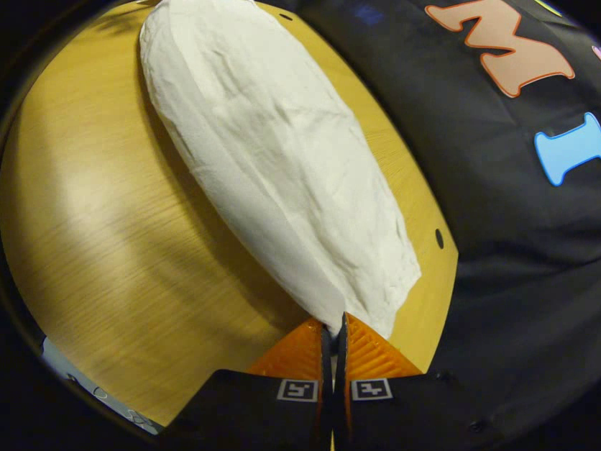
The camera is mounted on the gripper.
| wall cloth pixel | <519, 227> |
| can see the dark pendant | no |
